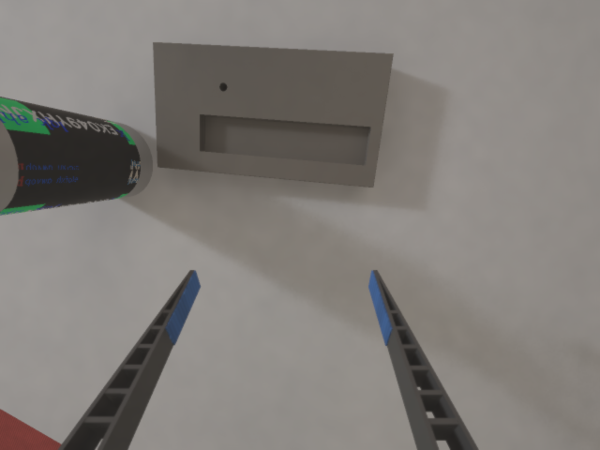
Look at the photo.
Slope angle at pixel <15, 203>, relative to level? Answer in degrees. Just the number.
90
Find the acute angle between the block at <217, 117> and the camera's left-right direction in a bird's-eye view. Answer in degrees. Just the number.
5
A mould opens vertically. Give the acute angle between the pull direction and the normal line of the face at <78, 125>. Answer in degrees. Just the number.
89
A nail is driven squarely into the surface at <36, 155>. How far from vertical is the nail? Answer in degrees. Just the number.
90
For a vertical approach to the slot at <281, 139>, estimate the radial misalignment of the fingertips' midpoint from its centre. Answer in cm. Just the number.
8.1
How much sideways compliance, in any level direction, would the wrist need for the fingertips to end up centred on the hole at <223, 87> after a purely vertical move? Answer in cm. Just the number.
12.7
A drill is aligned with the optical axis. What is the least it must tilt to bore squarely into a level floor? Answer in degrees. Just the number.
14
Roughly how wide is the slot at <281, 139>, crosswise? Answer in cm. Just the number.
2.6
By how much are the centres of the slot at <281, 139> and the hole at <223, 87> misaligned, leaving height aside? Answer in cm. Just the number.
5.5
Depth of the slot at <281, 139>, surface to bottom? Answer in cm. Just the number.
0.8
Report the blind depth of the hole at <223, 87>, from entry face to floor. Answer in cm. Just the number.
0.8
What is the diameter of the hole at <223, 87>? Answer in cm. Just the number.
0.6
